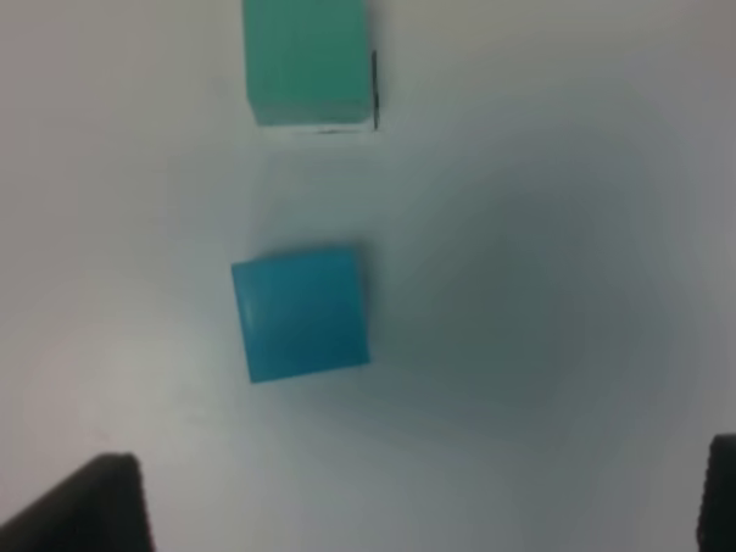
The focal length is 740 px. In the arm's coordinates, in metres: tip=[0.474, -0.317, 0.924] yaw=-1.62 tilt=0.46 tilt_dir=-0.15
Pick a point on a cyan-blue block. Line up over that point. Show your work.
Cyan-blue block: at (301, 313)
Going straight down, the gripper lands at: (361, 398)
Gap right in the image ≈ -0.022 m
Gap up in the image ≈ 0.031 m
Image right, in the arm's axes = (cos(yaw), sin(yaw)) = (cos(-1.62), sin(-1.62)) = (-0.049, -0.999)
Image up, in the arm's axes = (-sin(yaw), cos(yaw)) = (0.999, -0.049)
Move = gap right × image right + gap up × image up = -0.022 × (-0.049, -0.999) + 0.031 × (0.999, -0.049) = (0.032, 0.020) m
New position = tip + move = (0.474, -0.317) + (0.032, 0.020) = (0.506, -0.297) m
Distance to move = √(0.032² + 0.020²) = 0.038 m
Lined up to begin with (within 0.02 m)? 0.038 ≥ 0.02, so no
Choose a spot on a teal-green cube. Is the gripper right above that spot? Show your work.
Teal-green cube: at (307, 45)
Going straight down, the gripper lands at: (361, 398)
Gap right in the image ≈ -0.020 m
Gap up in the image ≈ 0.120 m
Image right, in the arm's axes = (cos(yaw), sin(yaw)) = (cos(-1.62), sin(-1.62)) = (-0.049, -0.999)
Image up, in the arm's axes = (-sin(yaw), cos(yaw)) = (0.999, -0.049)
Move = gap right × image right + gap up × image up = -0.020 × (-0.049, -0.999) + 0.120 × (0.999, -0.049) = (0.121, 0.014) m
New position = tip + move = (0.474, -0.317) + (0.121, 0.014) = (0.595, -0.303) m
Distance to move = √(0.121² + 0.014²) = 0.122 m
Lined up (within 0.02 m)? 0.122 ≥ 0.02, so no
